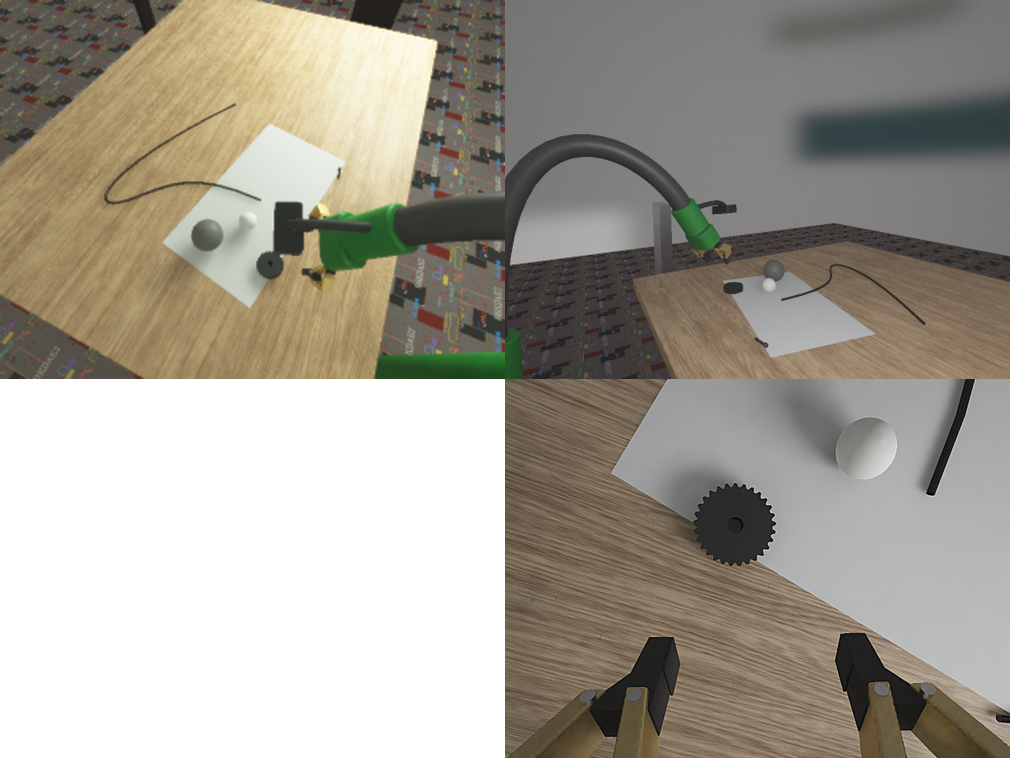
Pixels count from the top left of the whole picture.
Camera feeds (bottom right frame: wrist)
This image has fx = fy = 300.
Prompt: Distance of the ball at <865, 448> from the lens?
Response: It's about 0.191 m away.

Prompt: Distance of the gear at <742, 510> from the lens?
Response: It's about 0.204 m away.

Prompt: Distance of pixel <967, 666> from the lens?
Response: It's about 0.254 m away.

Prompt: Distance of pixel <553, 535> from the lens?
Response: It's about 0.204 m away.

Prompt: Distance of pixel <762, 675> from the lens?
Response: It's about 0.231 m away.

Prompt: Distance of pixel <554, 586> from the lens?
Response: It's about 0.207 m away.

